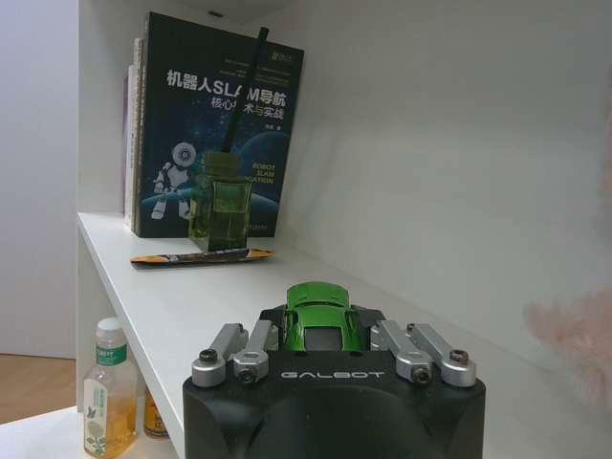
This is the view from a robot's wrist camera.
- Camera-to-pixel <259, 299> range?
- 32.3 cm.
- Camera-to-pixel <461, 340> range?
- 29.3 cm.
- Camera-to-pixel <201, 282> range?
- 34.4 cm.
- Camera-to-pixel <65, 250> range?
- 172.3 cm.
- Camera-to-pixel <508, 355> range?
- 27.7 cm.
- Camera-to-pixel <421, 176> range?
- 34.5 cm.
